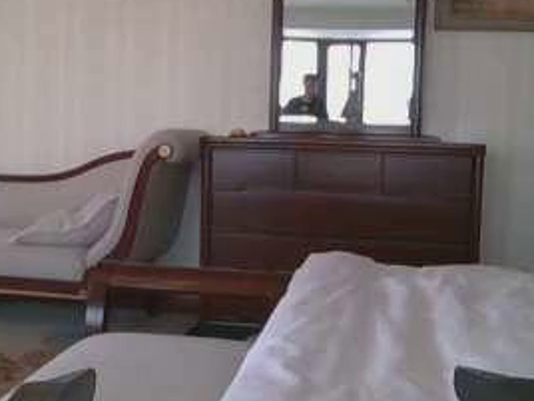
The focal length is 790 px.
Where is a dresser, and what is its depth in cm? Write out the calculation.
Pixel: (285, 198)
Edges: (202, 202), (481, 202)
Size in the image = 481 - 202 = 279 px
Physical size ≈ 112.0 cm
Distance from the camera = focal length × physical size / size in the image = 790 × 112.0 / 279 = 317.1 cm
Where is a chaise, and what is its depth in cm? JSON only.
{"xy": [38, 232], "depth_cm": 319.9}
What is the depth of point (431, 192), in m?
3.12
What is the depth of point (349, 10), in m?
3.55
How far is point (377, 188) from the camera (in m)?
3.15
